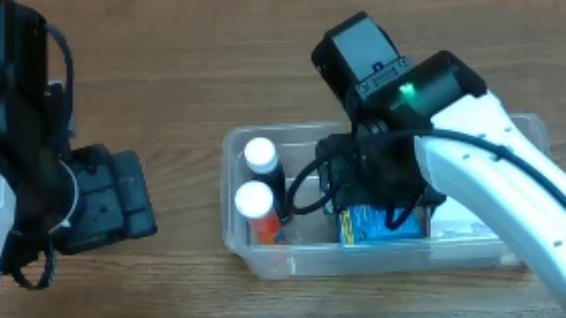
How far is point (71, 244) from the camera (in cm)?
65.5
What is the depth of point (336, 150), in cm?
81.3
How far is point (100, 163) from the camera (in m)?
0.662
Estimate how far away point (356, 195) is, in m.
0.810
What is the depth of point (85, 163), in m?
0.662
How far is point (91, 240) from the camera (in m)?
0.656
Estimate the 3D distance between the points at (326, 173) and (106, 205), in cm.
23.2
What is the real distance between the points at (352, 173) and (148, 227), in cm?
20.9
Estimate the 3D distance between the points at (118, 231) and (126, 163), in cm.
6.2
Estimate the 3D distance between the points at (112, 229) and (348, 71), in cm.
21.6
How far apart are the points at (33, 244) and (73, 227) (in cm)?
3.1
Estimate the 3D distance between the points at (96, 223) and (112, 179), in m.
0.034
